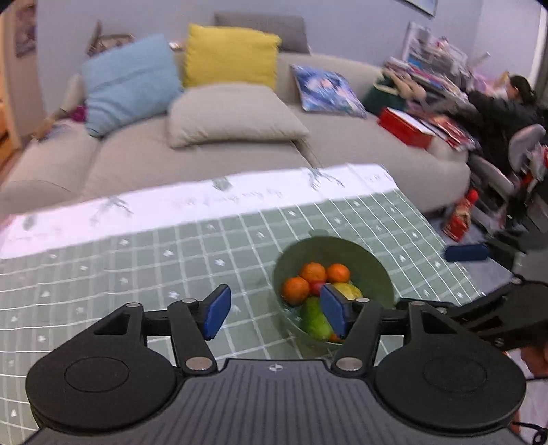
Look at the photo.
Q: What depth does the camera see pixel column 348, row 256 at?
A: Roughly 44.4 cm.
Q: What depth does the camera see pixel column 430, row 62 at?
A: Roughly 135.9 cm.
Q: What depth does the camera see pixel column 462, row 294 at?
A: Roughly 46.8 cm.
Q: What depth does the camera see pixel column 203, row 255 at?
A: Roughly 47.4 cm.
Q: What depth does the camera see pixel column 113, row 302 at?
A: Roughly 36.7 cm.
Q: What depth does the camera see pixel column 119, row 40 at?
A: Roughly 82.8 cm.
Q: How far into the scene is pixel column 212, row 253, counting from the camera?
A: Roughly 48.0 cm.
